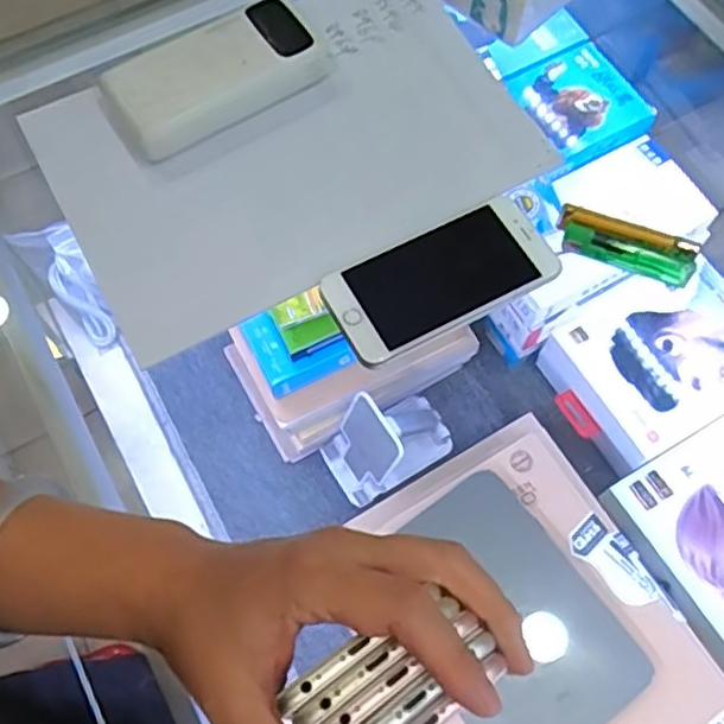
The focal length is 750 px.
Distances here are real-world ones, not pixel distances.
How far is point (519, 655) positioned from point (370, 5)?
45.3cm

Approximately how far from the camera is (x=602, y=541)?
0.581 metres

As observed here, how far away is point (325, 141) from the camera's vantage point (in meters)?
0.478

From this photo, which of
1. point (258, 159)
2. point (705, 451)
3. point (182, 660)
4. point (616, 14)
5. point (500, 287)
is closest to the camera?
point (182, 660)

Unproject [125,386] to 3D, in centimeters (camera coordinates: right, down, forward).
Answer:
(-23.1, 2.4, 72.9)

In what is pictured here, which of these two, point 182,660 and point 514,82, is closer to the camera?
point 182,660

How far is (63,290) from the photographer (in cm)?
70.6

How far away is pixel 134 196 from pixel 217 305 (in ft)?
0.306

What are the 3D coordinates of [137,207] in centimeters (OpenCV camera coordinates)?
(-13.6, -9.4, 45.2)

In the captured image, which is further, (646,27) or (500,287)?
(646,27)

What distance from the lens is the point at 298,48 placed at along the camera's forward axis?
0.488m

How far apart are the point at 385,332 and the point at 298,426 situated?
0.820 feet

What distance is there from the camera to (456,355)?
0.689 meters

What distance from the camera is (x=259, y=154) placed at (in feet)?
1.576

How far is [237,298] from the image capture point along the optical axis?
0.431m

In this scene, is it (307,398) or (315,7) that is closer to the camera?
(315,7)

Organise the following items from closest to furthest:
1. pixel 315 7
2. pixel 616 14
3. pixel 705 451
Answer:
pixel 315 7
pixel 705 451
pixel 616 14

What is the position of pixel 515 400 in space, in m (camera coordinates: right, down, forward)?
(0.145, 0.036, 0.703)

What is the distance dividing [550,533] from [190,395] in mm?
347

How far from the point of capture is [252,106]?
0.488m

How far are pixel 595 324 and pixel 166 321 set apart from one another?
0.399 meters

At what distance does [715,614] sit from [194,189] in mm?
499

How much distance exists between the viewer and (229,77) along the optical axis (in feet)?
1.564
